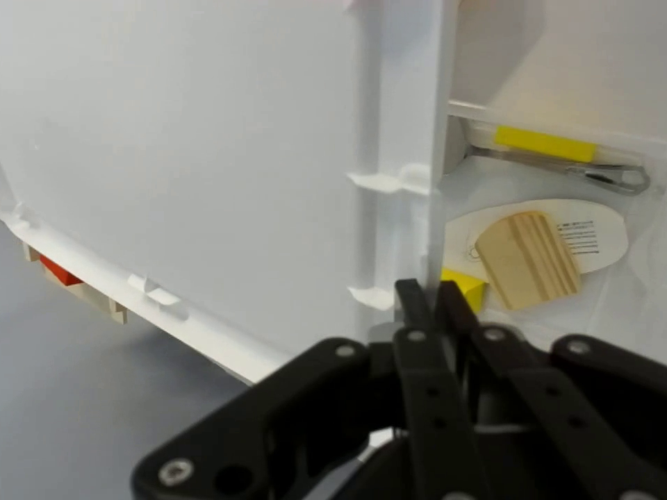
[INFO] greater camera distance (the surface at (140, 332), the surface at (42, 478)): surface at (140, 332)
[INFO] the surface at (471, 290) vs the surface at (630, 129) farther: surface at (471, 290)
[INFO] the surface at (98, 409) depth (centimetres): 56.0
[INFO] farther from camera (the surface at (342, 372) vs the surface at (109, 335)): surface at (109, 335)
